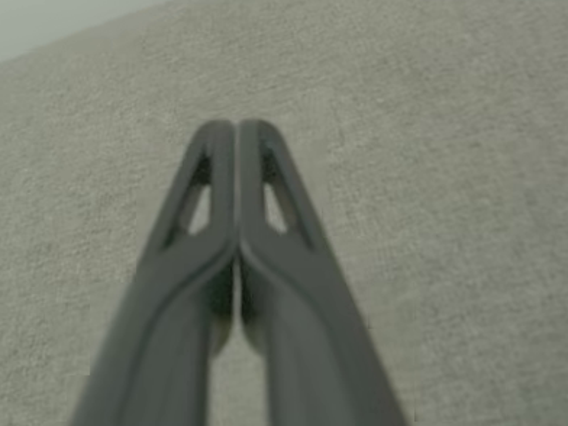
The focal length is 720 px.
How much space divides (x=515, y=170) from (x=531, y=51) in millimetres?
67

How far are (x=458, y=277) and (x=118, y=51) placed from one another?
276 mm

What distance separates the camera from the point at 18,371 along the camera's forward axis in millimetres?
251

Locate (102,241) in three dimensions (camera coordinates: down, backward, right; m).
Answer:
(0.011, -0.283, -0.073)

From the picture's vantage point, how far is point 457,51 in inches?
11.74

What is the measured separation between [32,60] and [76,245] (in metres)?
0.231

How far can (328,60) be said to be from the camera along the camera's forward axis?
12.76 inches

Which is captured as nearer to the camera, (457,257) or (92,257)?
(457,257)

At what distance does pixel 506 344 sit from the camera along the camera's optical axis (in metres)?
0.205

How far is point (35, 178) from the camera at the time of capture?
335 mm

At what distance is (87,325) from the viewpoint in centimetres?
25.5

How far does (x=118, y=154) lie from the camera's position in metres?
0.324

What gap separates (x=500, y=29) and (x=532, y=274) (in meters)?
0.128

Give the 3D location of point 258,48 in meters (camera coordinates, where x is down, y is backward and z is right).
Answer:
(-0.085, -0.355, -0.013)

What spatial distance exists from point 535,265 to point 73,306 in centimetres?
16.0

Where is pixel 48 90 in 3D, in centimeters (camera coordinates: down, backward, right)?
(-7.4, -41.1, -14.2)

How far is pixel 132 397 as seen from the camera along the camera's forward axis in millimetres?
65

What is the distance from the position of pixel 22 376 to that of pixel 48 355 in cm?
1.1

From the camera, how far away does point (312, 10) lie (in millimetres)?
368
